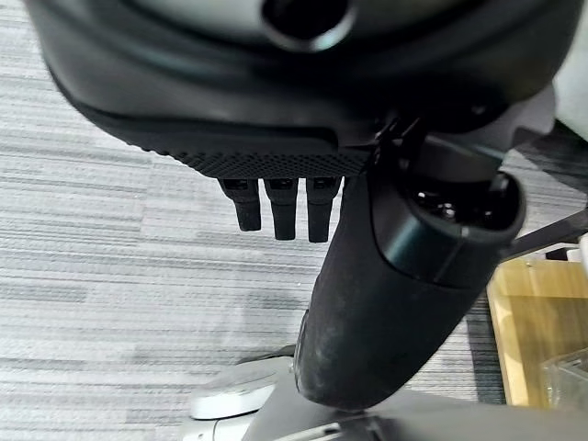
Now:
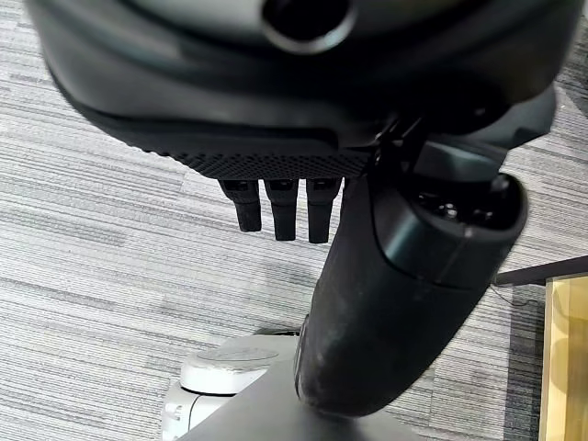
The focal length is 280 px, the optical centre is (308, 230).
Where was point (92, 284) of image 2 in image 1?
[56, 346]
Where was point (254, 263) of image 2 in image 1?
[226, 295]
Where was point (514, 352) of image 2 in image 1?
[473, 335]
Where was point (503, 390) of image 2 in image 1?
[471, 371]
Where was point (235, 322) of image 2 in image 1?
[215, 357]
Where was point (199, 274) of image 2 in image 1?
[171, 316]
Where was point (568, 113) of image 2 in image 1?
hidden
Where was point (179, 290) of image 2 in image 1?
[152, 336]
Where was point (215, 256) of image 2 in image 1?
[184, 296]
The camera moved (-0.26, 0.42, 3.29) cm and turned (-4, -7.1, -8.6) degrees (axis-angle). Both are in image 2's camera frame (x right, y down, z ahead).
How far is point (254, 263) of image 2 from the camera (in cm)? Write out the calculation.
Match in image 1: (226, 295)
Lens distortion: small
Corrected for the turn = (226, 295) rotated by (4, 7.1, 8.6) degrees = (256, 263)
Parallax in x = 256 - 254 = 2 px, too small to triangulate
Depth ~ 52.6 cm
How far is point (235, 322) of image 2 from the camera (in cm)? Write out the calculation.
Match in image 1: (215, 357)
Lens distortion: small
Corrected for the turn = (215, 357) rotated by (4, 7.1, 8.6) degrees = (239, 318)
Parallax in x = 239 - 235 = 4 px, too small to triangulate
Depth ~ 50.1 cm
